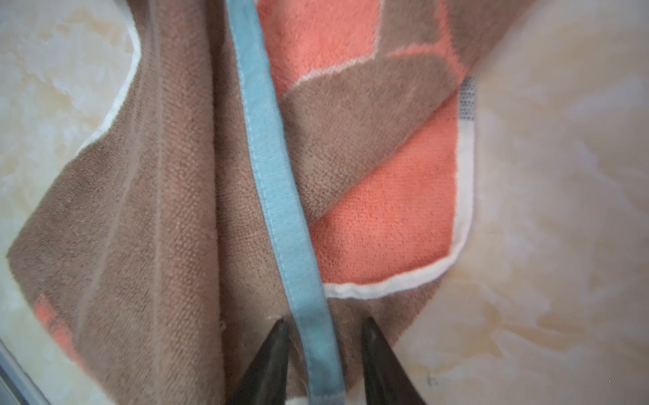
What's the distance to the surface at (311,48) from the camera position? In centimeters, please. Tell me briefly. The distance from the camera to the surface at (311,48) is 8.9 cm.
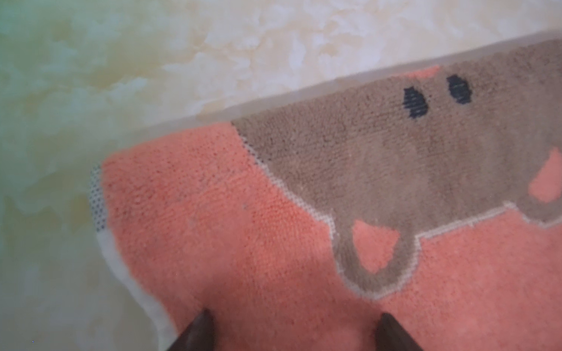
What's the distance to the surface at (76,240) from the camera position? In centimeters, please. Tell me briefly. The distance from the camera to the surface at (76,240) is 10.6 cm.
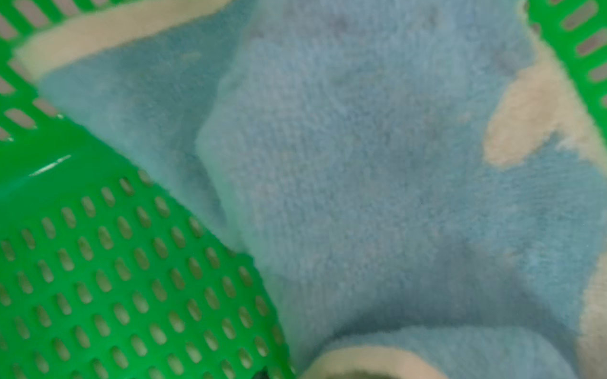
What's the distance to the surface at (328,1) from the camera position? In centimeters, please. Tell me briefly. The distance from the camera to the surface at (328,1) is 8.0 cm.
